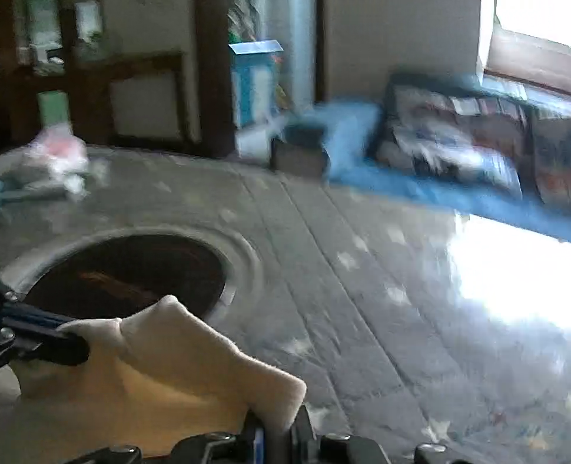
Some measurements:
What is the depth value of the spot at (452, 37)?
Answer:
6.1 feet
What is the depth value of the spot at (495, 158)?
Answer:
5.5 feet
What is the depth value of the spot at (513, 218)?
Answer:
4.5 feet
